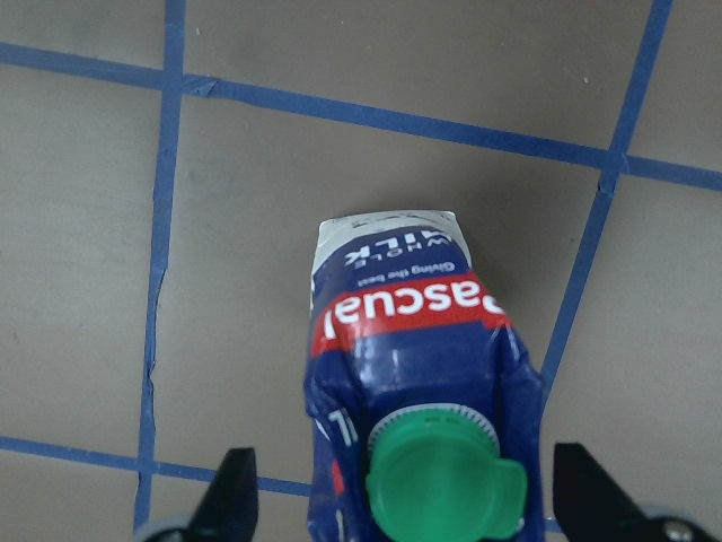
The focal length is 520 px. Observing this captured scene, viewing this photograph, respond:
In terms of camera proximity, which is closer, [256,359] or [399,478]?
[399,478]

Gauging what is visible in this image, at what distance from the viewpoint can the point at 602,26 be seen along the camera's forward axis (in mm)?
262

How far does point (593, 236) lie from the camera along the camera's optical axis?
294 mm

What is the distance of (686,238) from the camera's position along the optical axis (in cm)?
29.4

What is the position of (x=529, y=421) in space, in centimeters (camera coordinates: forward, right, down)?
(12.1, 3.8, 3.5)

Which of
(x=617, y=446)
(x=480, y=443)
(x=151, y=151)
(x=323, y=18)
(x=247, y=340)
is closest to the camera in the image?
(x=480, y=443)

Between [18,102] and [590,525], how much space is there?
31.6 cm

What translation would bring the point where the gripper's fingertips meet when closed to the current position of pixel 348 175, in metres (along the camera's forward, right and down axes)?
(0.125, -0.020, -0.109)

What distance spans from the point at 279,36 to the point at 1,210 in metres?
0.18

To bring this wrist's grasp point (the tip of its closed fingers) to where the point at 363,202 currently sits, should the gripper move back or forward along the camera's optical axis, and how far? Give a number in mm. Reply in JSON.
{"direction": "forward", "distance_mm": 129}

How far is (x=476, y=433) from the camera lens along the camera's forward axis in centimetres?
11.8

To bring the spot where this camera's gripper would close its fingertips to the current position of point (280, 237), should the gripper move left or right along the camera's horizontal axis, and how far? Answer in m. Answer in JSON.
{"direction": "left", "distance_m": 0.059}

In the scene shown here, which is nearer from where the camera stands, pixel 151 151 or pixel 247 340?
pixel 151 151

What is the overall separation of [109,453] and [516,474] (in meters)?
0.31

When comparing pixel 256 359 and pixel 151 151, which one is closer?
pixel 151 151

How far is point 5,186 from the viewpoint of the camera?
0.29 m

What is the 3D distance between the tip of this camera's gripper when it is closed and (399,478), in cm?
4.5

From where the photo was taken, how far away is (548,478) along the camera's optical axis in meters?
0.34

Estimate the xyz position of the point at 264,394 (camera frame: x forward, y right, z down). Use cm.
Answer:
(32.6, -6.1, 7.7)

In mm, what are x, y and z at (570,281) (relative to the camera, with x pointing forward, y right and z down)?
(302, 119, 6)

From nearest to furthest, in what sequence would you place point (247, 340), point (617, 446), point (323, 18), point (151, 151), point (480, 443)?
point (480, 443)
point (323, 18)
point (151, 151)
point (247, 340)
point (617, 446)

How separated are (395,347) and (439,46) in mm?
193

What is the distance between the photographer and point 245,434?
0.34 m

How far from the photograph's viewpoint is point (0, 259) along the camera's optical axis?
0.30 metres

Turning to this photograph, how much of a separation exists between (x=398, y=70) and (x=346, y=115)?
1.37 inches

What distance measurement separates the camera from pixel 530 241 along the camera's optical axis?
29.5cm

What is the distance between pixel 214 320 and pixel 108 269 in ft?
0.22
